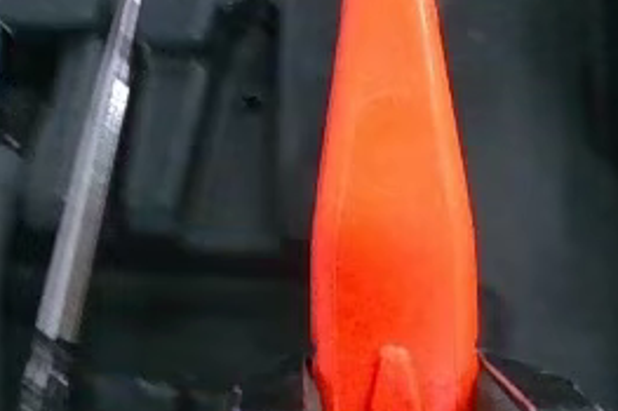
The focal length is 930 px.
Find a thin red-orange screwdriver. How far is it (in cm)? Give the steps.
Location: (388, 191)
Endpoints: (311, 303), (478, 298)
Apparent size = sqrt((478 - 311)^2 + (303 - 298)^2) = 167 px
True size ≈ 1.6 cm
Distance = focal length * true size / apparent size = 930 * 1.6 / 167 = 8.9 cm
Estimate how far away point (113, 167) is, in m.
0.14
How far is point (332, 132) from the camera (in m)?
0.10
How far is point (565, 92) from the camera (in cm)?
14.2
